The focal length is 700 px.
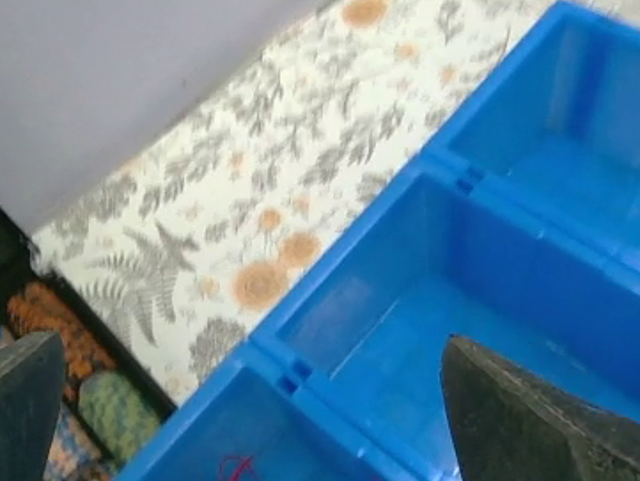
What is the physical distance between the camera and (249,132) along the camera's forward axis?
1.971ft

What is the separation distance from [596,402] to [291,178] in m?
0.28

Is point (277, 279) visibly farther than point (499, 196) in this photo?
Yes

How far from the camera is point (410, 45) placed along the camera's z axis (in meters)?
0.62

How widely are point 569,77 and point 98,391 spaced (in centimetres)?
38.3

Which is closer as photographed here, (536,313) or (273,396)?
(273,396)

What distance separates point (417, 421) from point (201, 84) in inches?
14.17

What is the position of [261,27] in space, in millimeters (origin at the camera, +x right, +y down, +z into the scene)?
(-55, -196, 647)

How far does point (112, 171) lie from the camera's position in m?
0.60

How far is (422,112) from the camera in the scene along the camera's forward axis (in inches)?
22.96

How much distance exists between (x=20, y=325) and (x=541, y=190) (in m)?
0.39

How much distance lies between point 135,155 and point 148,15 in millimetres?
122

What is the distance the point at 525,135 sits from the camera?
0.52m

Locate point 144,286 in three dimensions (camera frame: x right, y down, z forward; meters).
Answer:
(-0.137, 0.036, 0.533)

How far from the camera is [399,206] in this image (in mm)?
413

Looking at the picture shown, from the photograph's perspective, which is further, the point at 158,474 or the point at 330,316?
the point at 330,316

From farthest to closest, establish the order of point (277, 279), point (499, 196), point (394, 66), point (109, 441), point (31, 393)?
1. point (394, 66)
2. point (277, 279)
3. point (109, 441)
4. point (499, 196)
5. point (31, 393)

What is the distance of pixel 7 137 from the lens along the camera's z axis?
1.724 feet

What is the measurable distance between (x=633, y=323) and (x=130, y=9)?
1.372 ft

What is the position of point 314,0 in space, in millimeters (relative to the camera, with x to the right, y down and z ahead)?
(-6, -228, 673)

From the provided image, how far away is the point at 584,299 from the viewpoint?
39.7cm

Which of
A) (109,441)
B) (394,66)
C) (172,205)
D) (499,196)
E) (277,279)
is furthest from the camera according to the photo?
(394,66)

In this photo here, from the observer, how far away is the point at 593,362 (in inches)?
17.37
